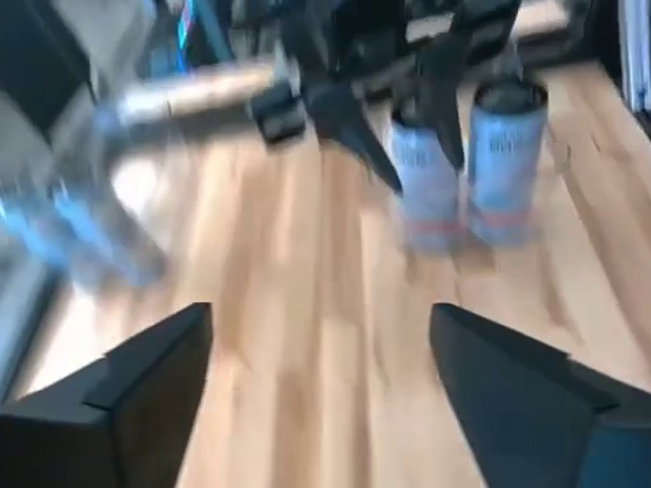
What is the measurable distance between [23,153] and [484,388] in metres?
3.19

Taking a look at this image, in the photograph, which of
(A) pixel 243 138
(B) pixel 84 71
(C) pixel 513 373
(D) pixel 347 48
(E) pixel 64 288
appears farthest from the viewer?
(B) pixel 84 71

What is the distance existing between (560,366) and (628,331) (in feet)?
1.25

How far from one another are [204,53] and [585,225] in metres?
1.59

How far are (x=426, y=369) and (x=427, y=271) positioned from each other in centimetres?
10.5

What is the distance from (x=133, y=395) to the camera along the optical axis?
6.1 centimetres

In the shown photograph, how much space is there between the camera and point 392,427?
379 millimetres

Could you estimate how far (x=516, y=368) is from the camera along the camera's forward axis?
0.251 feet

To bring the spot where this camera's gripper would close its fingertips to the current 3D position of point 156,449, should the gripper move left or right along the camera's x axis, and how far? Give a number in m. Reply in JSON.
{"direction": "left", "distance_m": 0.029}

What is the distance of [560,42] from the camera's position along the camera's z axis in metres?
0.61

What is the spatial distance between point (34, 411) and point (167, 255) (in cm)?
53.5

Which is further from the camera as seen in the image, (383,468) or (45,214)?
(45,214)

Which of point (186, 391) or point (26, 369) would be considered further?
point (26, 369)

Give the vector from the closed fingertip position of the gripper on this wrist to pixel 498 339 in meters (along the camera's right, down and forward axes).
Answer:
(0.032, -0.002, -0.023)

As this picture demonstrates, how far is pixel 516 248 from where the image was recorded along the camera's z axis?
45.8 centimetres

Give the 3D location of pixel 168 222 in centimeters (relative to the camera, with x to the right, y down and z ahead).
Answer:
(-21.8, -2.9, 59.4)

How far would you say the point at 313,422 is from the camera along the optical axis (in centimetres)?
39.5

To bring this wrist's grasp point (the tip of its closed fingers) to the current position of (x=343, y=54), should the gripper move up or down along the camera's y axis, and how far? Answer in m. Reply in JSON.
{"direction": "up", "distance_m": 0.145}

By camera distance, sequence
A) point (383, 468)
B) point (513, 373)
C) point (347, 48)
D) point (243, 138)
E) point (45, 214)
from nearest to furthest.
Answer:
point (513, 373)
point (347, 48)
point (383, 468)
point (45, 214)
point (243, 138)

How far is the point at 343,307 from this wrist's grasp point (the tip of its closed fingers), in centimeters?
35.3

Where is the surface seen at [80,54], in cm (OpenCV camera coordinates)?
(-156.5, -121.1, 267.4)

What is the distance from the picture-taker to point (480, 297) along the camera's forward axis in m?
0.43

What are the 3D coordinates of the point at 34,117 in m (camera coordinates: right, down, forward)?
(-1.612, -0.704, 2.295)

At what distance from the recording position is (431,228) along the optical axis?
1.425ft

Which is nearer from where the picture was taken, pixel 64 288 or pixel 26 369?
pixel 26 369

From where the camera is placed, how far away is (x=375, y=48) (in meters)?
0.29

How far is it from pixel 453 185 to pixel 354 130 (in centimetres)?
14.7
